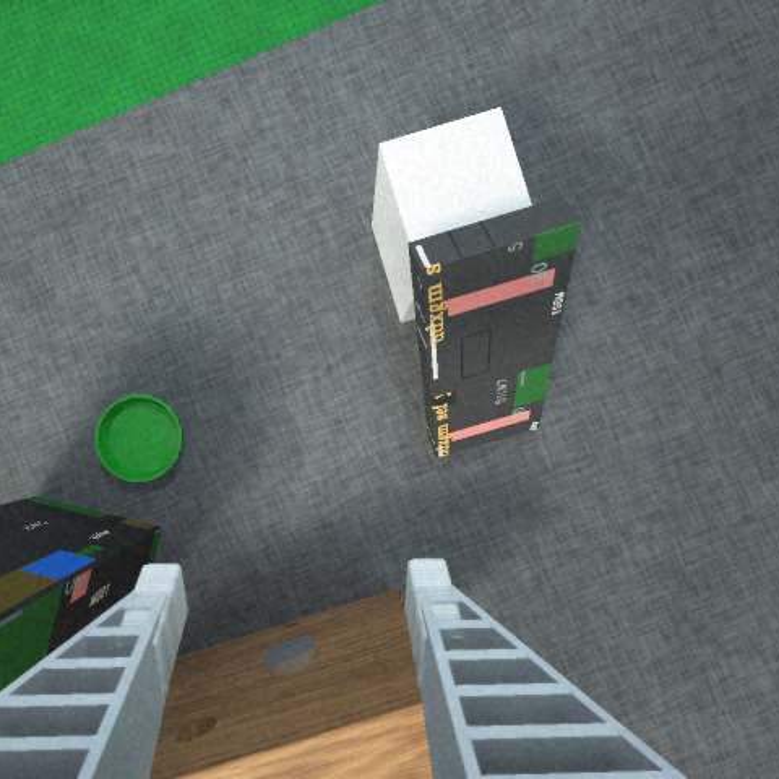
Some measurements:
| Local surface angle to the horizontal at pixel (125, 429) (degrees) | 0 |
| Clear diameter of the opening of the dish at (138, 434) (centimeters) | 5.1 |
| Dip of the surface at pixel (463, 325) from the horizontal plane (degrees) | 57 |
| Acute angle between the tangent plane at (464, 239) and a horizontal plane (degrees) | 33 |
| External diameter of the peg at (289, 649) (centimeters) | 2.8 |
